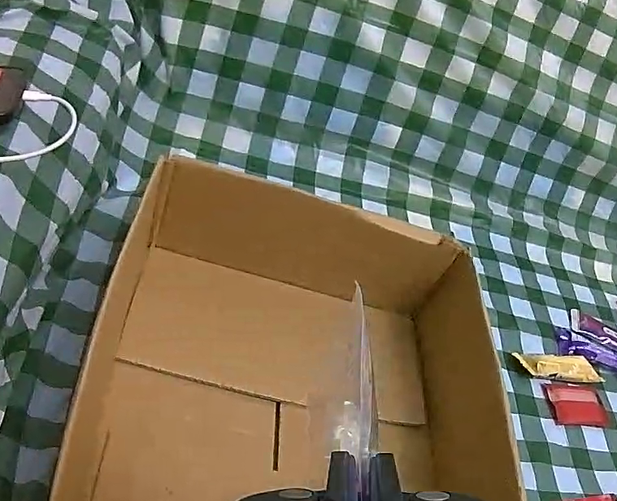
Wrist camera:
| farthest of the spot at 553,185 and the spot at 289,261 | the spot at 553,185 |
| the spot at 462,460 vs the spot at 497,186 closest | the spot at 462,460 |
| d(the spot at 497,186, the spot at 462,460) | 47.1 centimetres |
| closer one (the spot at 552,6, the spot at 138,415) | the spot at 138,415 |
| camera range to the spot at 227,420 | 42.9 centimetres |
| dist the spot at 227,420 to the spot at 552,6 | 61.9 centimetres |
